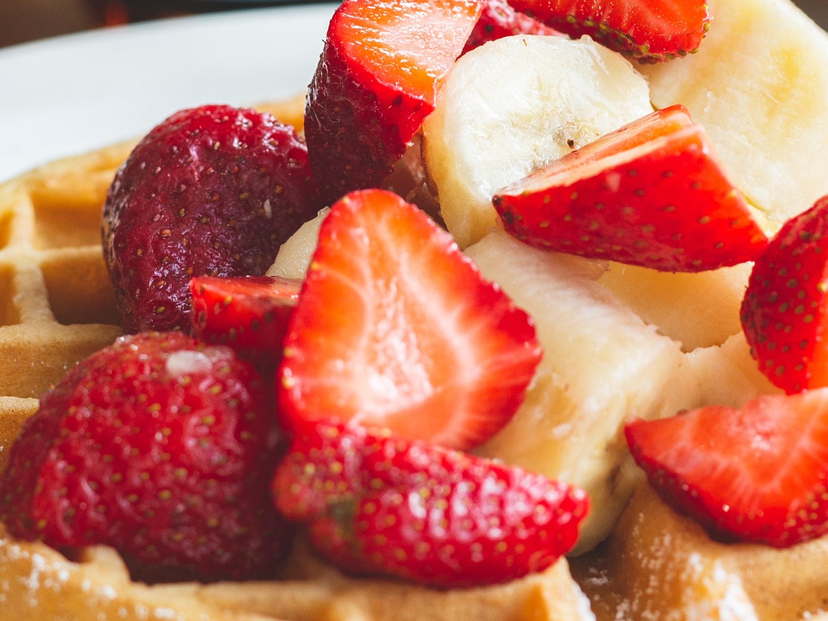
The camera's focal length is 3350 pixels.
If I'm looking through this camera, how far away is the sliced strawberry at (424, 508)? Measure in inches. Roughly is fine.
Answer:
16
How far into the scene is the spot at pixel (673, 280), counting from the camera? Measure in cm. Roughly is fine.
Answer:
44
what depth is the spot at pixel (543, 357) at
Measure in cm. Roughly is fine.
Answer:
43
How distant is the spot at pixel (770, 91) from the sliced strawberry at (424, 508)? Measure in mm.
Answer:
78
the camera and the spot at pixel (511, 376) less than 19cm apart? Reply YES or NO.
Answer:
NO
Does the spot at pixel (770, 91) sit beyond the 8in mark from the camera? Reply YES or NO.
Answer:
YES
